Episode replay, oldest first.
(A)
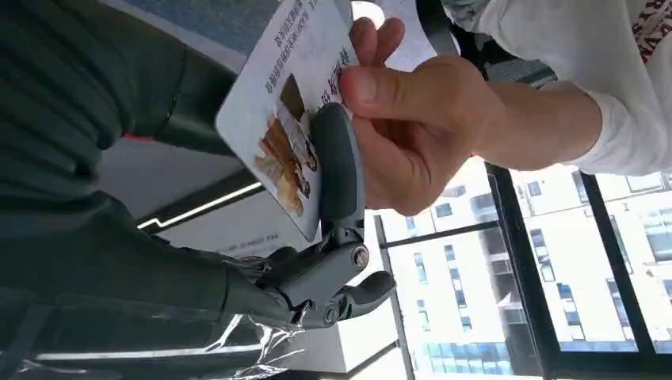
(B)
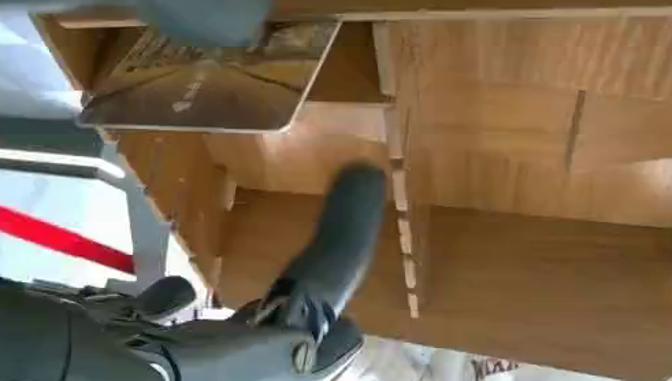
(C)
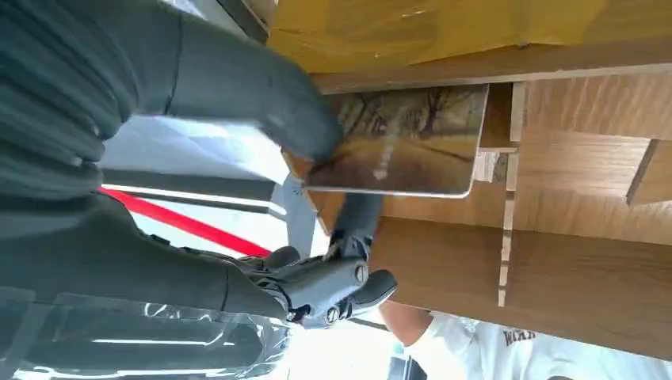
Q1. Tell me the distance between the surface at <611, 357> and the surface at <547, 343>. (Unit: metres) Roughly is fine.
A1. About 0.09m apart.

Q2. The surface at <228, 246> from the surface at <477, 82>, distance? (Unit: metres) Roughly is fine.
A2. Looks like 0.97m.

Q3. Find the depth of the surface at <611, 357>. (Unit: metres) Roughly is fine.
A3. 0.57m or so.

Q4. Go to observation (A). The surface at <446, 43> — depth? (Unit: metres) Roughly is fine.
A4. Around 0.86m.

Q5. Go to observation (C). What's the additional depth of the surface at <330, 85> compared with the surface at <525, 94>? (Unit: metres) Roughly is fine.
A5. It's 0.02m deeper.

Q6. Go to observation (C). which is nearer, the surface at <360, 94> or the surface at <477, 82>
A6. That would be the surface at <477, 82>.

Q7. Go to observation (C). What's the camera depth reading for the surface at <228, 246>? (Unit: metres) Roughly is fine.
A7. It's roughly 0.99m from the lens.

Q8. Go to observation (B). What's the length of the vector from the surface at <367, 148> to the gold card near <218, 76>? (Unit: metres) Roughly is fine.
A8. It's about 0.12m.

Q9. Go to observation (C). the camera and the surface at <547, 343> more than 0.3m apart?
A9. yes

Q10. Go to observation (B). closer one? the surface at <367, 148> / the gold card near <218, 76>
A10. The nearer one is the gold card near <218, 76>.

